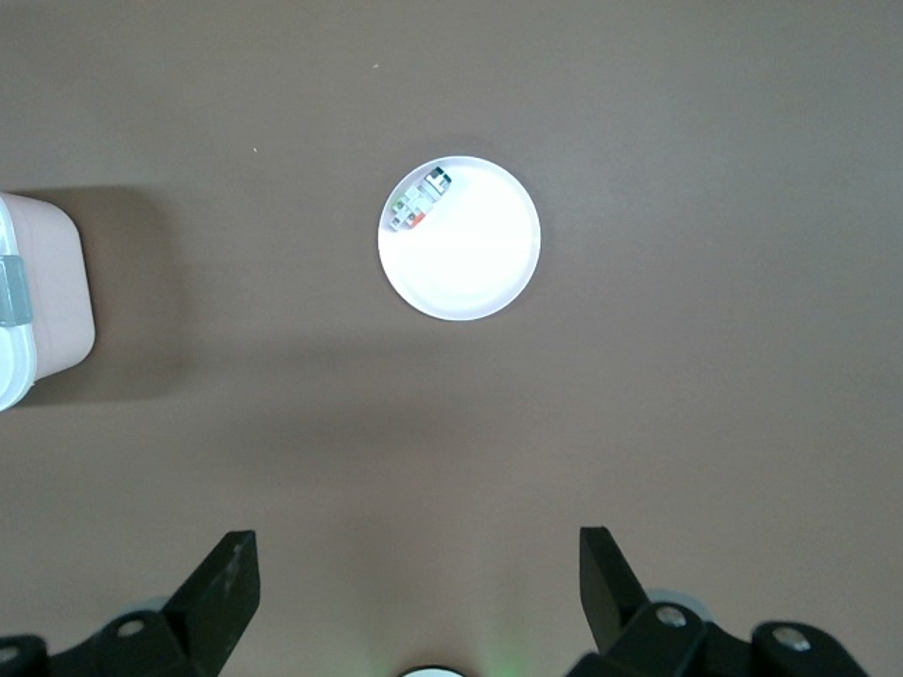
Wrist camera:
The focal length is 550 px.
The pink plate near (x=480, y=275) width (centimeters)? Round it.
19 cm.
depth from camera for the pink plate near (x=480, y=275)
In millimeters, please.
640 mm.
